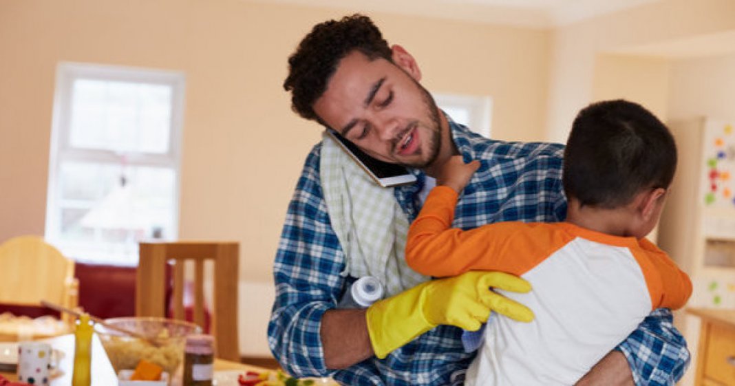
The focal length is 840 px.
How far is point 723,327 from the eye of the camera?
130 inches

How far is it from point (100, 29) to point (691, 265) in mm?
4203

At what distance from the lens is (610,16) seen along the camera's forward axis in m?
5.25

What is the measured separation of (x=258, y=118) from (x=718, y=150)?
10.0 ft

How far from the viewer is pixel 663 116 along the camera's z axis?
553cm

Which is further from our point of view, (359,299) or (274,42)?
(274,42)

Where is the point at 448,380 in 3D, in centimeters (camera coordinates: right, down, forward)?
(13, 31, 138)

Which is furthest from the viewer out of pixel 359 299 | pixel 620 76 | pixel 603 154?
pixel 620 76

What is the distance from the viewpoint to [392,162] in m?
1.46

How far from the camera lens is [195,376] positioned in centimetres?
192

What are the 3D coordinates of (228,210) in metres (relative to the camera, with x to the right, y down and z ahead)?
(-0.97, 0.12, 5.86)

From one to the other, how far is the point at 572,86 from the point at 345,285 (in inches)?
183

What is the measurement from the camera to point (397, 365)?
4.59 ft

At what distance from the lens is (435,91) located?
6078 millimetres

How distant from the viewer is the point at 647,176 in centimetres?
117

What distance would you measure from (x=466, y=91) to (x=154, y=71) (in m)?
2.22

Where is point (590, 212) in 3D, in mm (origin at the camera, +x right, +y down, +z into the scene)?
(319, 29, 1204)

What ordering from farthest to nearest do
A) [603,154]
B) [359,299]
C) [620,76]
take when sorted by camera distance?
[620,76] > [359,299] > [603,154]

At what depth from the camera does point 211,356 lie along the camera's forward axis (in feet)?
6.39

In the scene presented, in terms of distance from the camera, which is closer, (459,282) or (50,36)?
(459,282)

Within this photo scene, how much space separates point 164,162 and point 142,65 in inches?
27.4

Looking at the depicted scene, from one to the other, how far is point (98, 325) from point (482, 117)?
15.1ft
